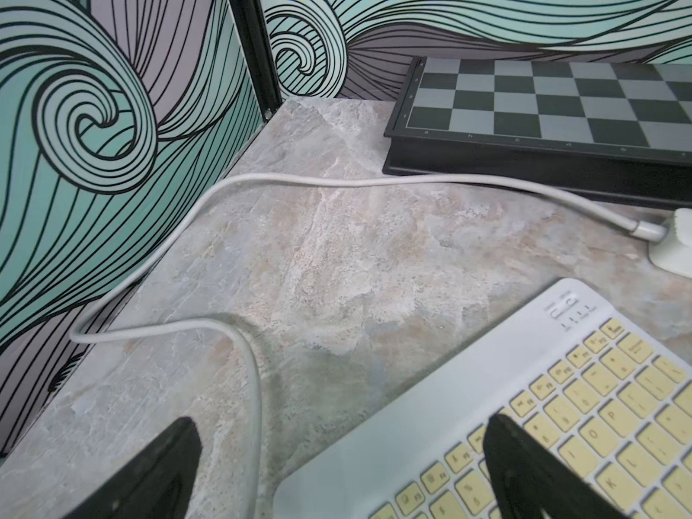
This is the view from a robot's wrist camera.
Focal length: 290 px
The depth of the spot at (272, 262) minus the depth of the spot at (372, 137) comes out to -4.0 inches.
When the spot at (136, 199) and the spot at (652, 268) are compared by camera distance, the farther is the spot at (136, 199).
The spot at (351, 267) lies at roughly 9.9 inches from the camera.
